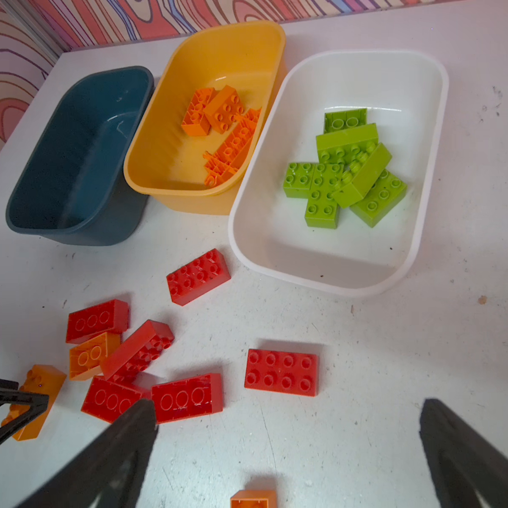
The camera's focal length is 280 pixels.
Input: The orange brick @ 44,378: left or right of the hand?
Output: left
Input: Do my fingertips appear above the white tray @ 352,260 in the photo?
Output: no
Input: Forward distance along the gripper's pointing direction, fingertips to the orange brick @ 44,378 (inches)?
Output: 6.3 in
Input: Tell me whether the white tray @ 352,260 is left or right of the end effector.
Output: right
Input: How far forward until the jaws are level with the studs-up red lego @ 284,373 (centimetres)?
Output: 11.6 cm
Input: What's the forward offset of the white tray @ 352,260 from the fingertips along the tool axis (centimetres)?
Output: 18.9 cm
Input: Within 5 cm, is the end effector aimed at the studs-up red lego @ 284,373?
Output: no
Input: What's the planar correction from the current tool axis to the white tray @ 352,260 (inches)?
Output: right by 2.8 in / down by 1.9 in
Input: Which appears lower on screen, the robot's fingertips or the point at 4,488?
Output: the point at 4,488
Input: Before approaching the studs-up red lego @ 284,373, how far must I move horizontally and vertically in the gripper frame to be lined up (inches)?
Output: right by 0.1 in / down by 4.4 in
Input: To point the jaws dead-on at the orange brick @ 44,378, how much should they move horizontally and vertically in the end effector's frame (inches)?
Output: left by 10.1 in / down by 6.5 in
